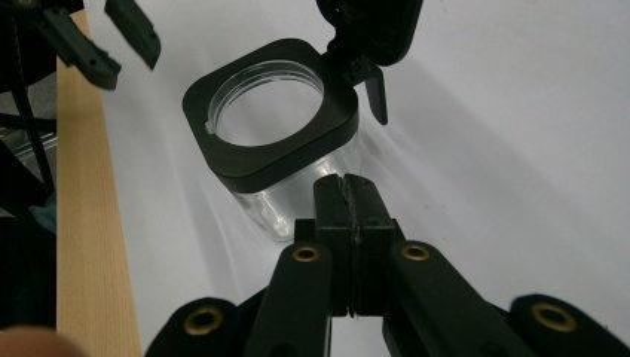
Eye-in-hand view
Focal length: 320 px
What's the range from the camera to the jar at [269, 112]?

~10.4 in

What's the range from the camera to the point at [242, 336]?

~2.2 in

What's the range from the camera to the lid at [372, 30]?

~5.4 in

What's the range from the camera to the point at [213, 36]?

~12.9 in

What's the range from the camera to the point at [30, 219]?

~13.4 in

What's the range from the camera to the point at [443, 45]?

~10.6 in

Tell me how far it is between the lid at [372, 30] and the jar at [269, 112].

~5.6 in

Which sits further from the lens, the point at [431, 250] or the point at [73, 118]?

the point at [73, 118]

